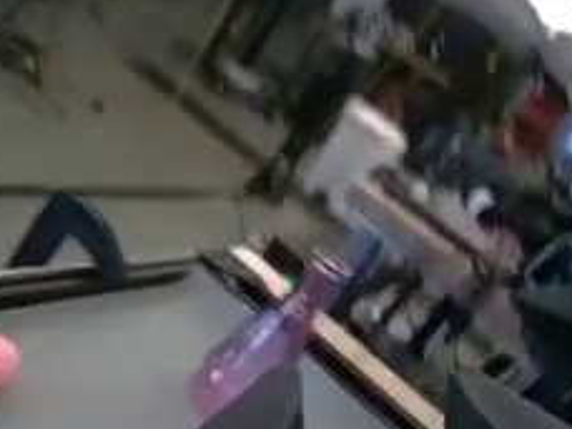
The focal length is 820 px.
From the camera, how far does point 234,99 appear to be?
5.331m

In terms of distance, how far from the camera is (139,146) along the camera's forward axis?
4010mm

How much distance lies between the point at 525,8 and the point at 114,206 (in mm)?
2980

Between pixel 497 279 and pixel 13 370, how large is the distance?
134.8 centimetres

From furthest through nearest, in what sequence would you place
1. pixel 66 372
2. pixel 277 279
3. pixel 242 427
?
pixel 277 279 → pixel 66 372 → pixel 242 427

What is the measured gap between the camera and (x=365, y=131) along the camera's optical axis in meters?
4.649

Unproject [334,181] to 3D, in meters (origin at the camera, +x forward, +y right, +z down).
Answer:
(4.730, 0.286, -0.183)

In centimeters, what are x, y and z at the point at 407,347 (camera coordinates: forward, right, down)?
(260.7, 39.5, 43.3)

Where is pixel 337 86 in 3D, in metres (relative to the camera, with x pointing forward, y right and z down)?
(4.928, 0.311, -0.759)

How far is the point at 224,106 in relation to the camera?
17.389 feet

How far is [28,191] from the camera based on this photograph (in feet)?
9.413

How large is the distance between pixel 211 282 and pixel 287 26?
470.1cm

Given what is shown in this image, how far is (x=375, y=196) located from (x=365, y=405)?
1.075 m

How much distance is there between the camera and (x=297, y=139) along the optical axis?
15.799 ft

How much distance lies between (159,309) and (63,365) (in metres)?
0.153

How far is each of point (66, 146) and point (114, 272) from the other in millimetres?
2919

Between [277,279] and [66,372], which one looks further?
[277,279]

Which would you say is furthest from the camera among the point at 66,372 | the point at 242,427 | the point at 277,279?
the point at 277,279

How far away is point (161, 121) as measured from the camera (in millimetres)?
4568

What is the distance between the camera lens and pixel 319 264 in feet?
1.920

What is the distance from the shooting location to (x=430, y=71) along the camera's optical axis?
5084 mm
